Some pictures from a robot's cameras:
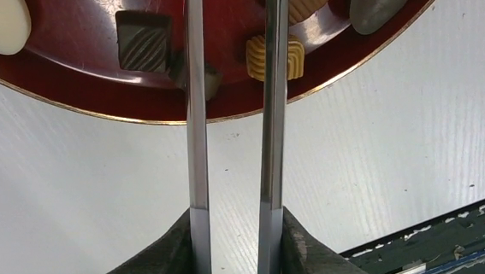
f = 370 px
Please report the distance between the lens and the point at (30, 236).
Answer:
24.9 cm
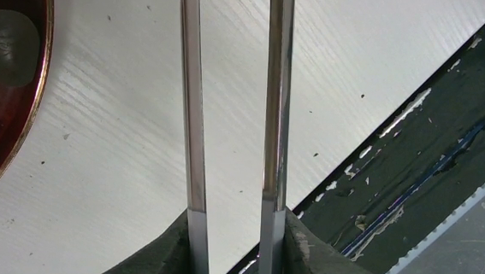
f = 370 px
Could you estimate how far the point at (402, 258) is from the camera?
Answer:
31.6 cm
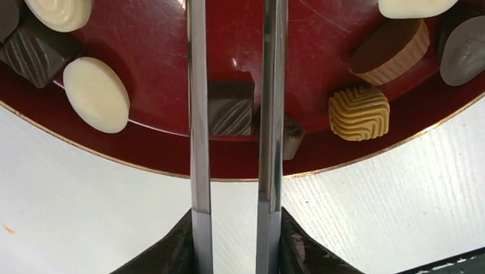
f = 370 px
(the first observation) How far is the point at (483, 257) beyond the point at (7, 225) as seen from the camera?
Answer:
9.0 cm
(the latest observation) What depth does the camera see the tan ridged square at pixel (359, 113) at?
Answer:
17.9 cm
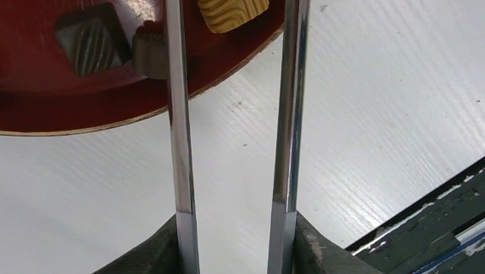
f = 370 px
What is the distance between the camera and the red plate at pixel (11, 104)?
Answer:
18.3 cm
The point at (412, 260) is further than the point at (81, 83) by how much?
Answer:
9.6 cm
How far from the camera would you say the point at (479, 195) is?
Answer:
25.7 cm
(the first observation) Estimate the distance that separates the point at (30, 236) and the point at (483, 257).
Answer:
38.0 cm
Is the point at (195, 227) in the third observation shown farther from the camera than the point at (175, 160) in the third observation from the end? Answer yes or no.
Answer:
no
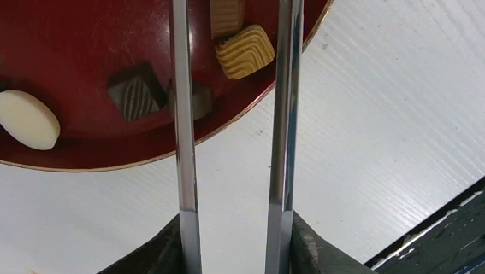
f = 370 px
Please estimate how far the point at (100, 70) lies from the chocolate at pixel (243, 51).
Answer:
8.8 cm
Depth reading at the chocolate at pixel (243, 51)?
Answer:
18.5 cm
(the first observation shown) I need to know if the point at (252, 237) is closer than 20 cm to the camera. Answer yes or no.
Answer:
no
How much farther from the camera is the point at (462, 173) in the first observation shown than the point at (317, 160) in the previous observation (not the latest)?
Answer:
5.1 cm
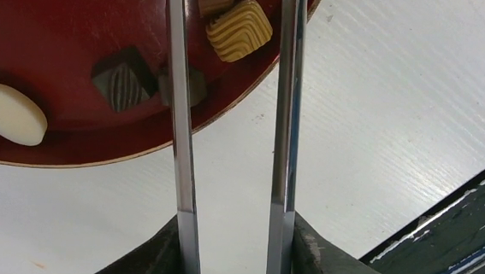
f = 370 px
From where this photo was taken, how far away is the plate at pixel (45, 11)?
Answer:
18.5 cm
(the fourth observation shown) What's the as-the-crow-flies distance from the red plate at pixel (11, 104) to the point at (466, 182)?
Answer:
28.0 cm
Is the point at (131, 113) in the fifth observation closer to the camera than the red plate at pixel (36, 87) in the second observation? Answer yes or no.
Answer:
no
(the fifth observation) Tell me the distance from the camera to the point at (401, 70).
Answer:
22.0 cm
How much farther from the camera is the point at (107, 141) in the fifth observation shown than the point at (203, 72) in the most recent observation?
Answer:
3.5 cm
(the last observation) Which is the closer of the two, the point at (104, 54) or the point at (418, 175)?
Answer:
the point at (104, 54)
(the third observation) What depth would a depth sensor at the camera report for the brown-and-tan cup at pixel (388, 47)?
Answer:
16.8 cm
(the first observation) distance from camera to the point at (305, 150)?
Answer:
24.8 cm
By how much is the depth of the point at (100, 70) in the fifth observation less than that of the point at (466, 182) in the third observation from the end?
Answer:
3.5 cm
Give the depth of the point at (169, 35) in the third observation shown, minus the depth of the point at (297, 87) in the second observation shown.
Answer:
-5.3 cm
